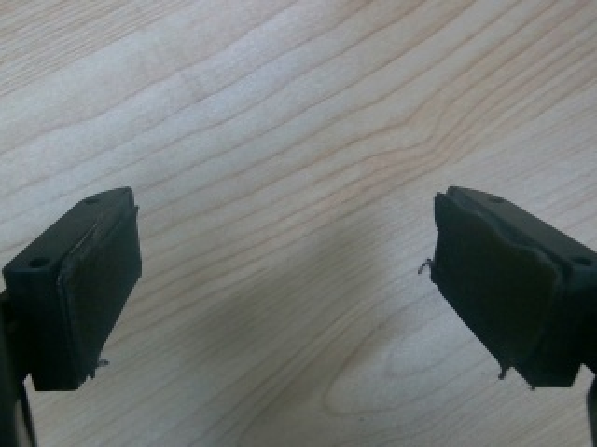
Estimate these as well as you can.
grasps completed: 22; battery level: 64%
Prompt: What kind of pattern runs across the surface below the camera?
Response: Wavy wood grain

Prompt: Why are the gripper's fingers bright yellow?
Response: The gripper's fingers aren't bright yellow; they are black.

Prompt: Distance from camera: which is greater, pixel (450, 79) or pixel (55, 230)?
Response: Pixel (450, 79).

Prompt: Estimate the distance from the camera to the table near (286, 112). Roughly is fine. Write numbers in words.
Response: One hundred thirty millimetres.

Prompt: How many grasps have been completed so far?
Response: So far, 22 grasps have been completed.

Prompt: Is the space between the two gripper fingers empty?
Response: Yes, it's empty

